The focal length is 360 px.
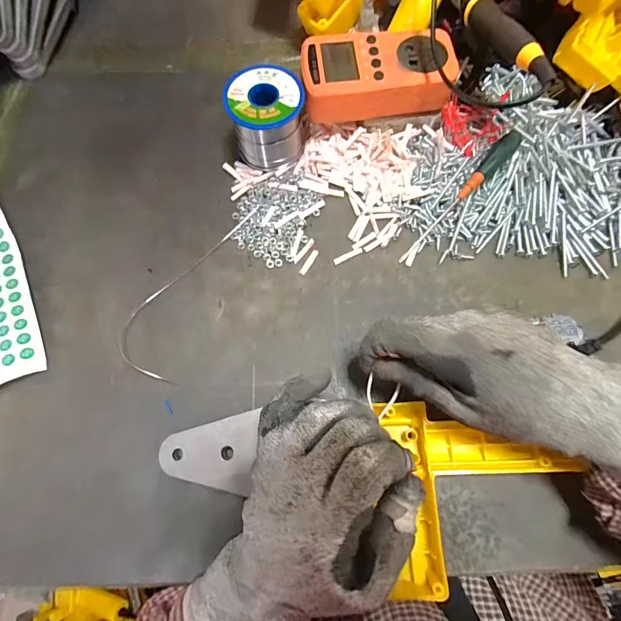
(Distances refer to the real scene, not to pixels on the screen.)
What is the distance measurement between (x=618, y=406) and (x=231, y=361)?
24.3 cm

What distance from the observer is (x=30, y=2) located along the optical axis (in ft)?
1.161

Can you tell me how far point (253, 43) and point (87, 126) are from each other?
20.2 cm

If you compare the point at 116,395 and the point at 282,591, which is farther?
the point at 116,395

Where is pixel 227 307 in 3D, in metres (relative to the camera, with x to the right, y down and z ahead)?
(-0.070, -0.002, 0.300)

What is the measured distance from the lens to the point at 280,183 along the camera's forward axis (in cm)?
33.0

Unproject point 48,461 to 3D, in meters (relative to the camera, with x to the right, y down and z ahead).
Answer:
(-0.192, 0.111, 0.261)

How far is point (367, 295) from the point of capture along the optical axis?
0.995 ft

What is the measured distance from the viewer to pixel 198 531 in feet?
0.796

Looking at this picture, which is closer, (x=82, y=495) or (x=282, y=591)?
(x=282, y=591)

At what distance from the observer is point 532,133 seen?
32.2 centimetres

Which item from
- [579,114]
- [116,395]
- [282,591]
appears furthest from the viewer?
[579,114]

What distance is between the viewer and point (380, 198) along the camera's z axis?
0.325 metres

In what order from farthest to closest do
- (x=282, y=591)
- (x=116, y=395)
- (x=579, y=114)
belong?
(x=579, y=114)
(x=116, y=395)
(x=282, y=591)

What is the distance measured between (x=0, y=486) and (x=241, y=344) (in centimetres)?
19.5

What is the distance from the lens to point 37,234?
31.1 cm

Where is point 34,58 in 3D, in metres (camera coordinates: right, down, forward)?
(-0.287, -0.262, 0.369)

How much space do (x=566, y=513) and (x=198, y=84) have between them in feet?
1.631

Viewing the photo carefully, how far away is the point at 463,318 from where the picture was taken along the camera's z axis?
20.1 cm

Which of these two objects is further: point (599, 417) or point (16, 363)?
point (16, 363)

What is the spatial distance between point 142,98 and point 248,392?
12.77 inches

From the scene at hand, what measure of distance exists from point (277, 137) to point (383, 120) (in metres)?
0.098

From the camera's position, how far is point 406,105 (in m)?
0.307
